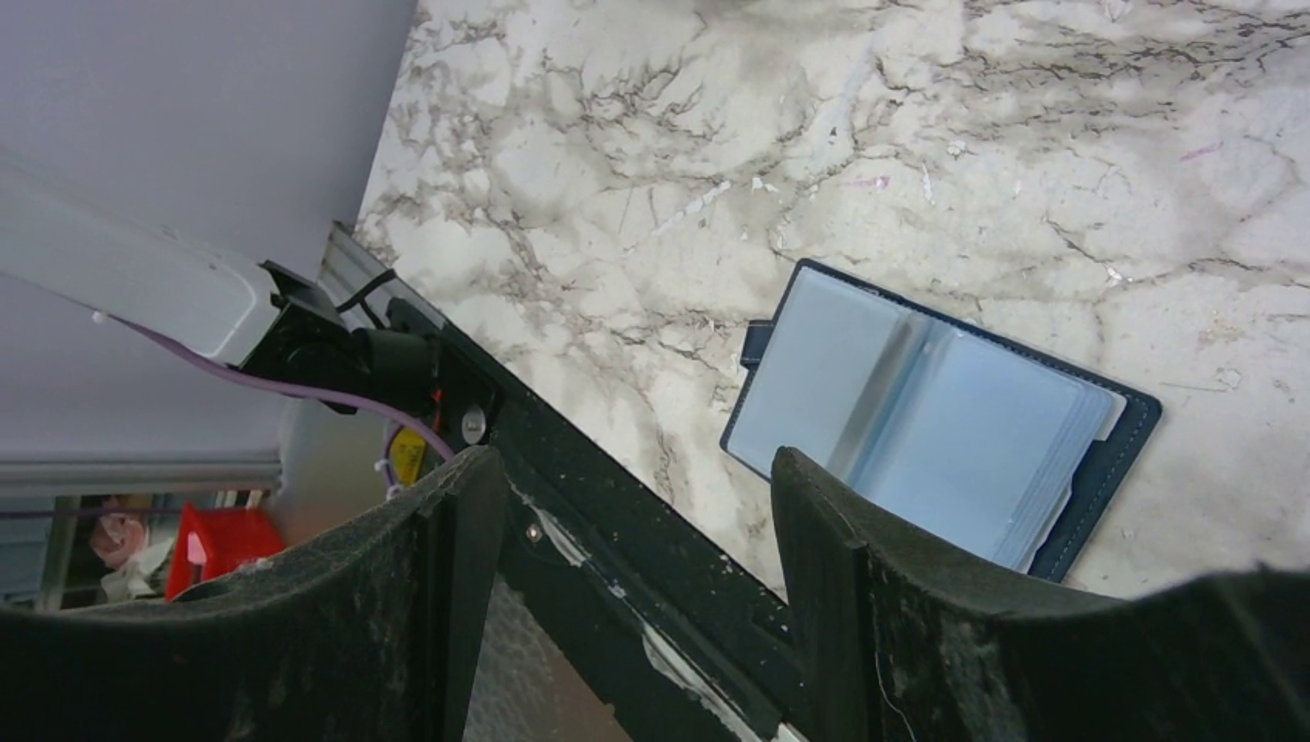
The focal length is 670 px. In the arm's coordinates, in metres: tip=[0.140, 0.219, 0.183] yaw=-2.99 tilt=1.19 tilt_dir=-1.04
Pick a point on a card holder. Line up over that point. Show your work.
Card holder: pixel (927, 410)
Spot straight below the gripper: (923, 470)
Offset right in the picture ≈ 0.004 m
Offset up in the picture ≈ 0.024 m
Picture right, in the arm's axes = (cos(yaw), sin(yaw)) = (cos(-2.99), sin(-2.99)) = (-0.989, -0.151)
Picture up, in the arm's axes = (-sin(yaw), cos(yaw)) = (0.151, -0.989)
Move = offset right · picture right + offset up · picture up = 0.004 · (-0.989, -0.151) + 0.024 · (0.151, -0.989) = (0.000, -0.024) m
Target = tip + move = (0.140, 0.219) + (0.000, -0.024) = (0.140, 0.195) m
Distance to move = √(0.000² + (-0.024)²) = 0.024 m
Lined up before moving (within 0.02 m)? 0.024 ≥ 0.02, so no
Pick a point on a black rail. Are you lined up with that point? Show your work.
Black rail: pixel (620, 509)
Spot straight below the gripper: (923, 470)
Offset right in the picture ≈ -0.186 m
Offset up in the picture ≈ -0.018 m
Picture right, in the arm's axes = (cos(yaw), sin(yaw)) = (cos(-2.99), sin(-2.99)) = (-0.989, -0.151)
Picture up, in the arm's axes = (-sin(yaw), cos(yaw)) = (0.151, -0.989)
Move = offset right · picture right + offset up · picture up = -0.186 · (-0.989, -0.151) + (-0.018) · (0.151, -0.989) = (0.181, 0.046) m
Target = tip + move = (0.140, 0.219) + (0.181, 0.046) = (0.321, 0.265) m
Distance to move = √(0.181² + 0.046²) = 0.187 m
Lined up (within 0.02 m)? 0.187 ≥ 0.02, so no
